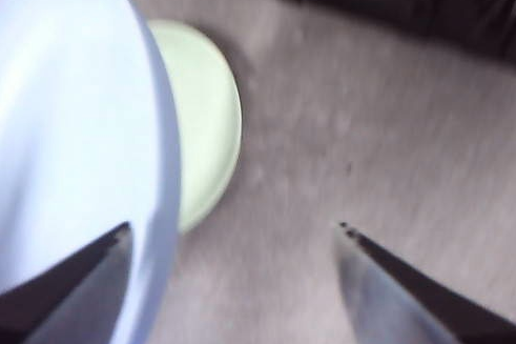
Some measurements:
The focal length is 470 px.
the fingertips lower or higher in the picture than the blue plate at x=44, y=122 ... lower
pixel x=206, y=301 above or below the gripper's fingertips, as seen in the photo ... below
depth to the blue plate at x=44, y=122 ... 253mm
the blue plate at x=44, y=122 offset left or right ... left 105mm
